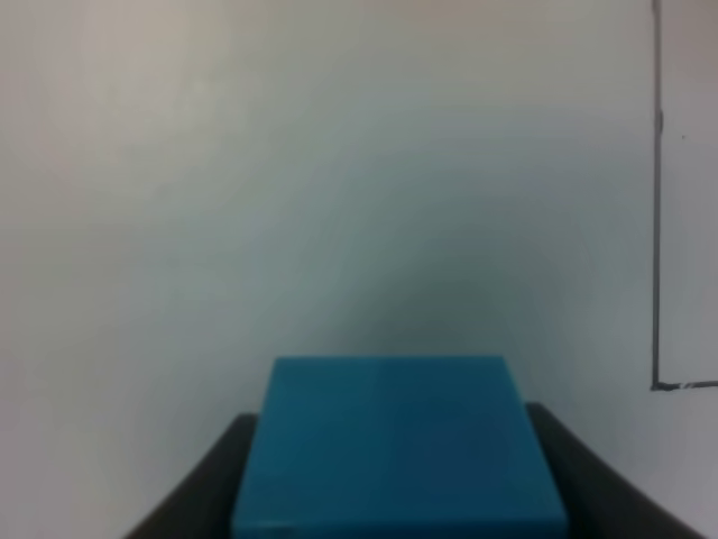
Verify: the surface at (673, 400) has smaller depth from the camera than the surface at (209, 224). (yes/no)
No
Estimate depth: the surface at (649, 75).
22.7cm
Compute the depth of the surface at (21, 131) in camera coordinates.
20.7cm
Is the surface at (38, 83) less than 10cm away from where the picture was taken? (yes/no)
No
